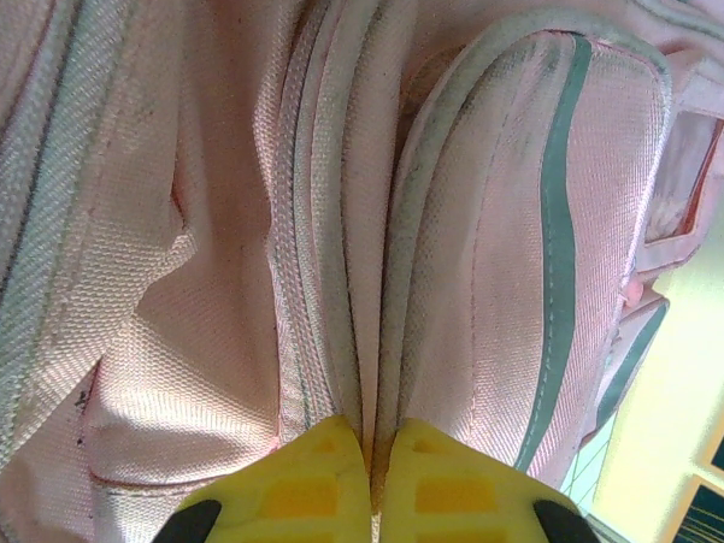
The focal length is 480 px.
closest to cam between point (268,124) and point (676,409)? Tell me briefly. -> That would be point (268,124).
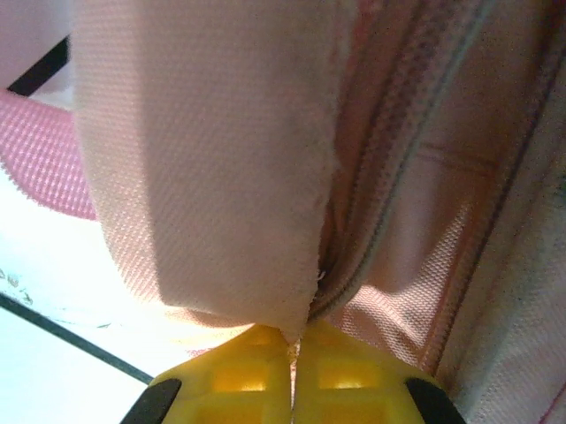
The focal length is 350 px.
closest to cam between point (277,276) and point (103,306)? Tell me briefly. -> That would be point (277,276).
